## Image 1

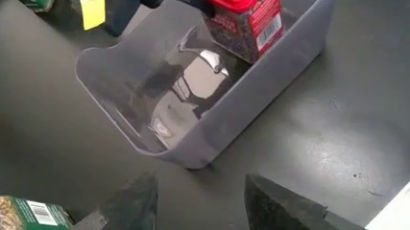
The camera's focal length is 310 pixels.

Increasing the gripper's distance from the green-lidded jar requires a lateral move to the right.
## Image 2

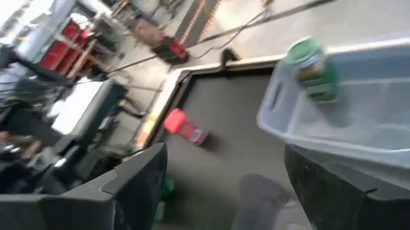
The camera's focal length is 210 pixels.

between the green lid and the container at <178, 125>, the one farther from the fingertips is the container.
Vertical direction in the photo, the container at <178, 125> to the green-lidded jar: up.
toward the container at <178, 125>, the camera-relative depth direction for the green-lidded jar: farther
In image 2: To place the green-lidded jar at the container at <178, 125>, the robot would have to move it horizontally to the left in the image.
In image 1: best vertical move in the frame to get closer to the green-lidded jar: down
